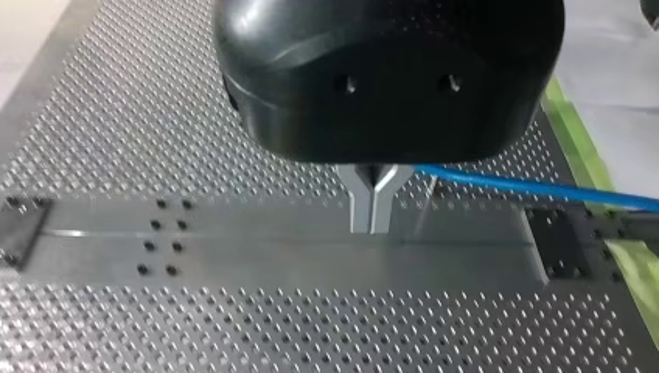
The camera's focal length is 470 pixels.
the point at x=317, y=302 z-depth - 50.1 cm
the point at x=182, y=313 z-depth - 48.6 cm
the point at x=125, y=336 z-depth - 47.1 cm
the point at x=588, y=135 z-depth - 68.7 cm
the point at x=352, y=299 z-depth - 50.5 cm
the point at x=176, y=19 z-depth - 82.1 cm
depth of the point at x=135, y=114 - 66.8 cm
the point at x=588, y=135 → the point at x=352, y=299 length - 44.1 cm
